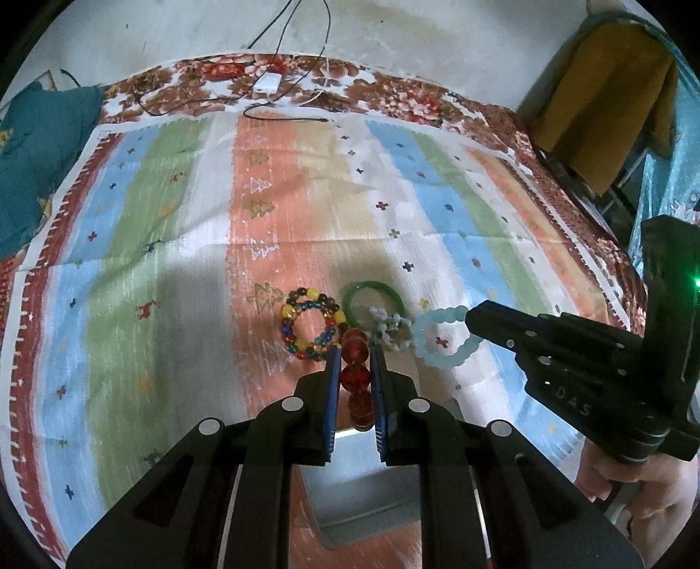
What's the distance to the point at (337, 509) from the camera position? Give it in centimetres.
Close to 18.6 cm.

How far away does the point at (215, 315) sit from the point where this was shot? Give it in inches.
Somewhere near 10.1 in.

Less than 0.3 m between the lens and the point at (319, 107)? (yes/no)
no

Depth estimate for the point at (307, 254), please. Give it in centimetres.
I'd estimate 33.1 cm.

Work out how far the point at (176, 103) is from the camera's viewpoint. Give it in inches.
The depth is 17.8 in.

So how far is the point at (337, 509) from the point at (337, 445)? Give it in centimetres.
Looks like 6.6 cm.

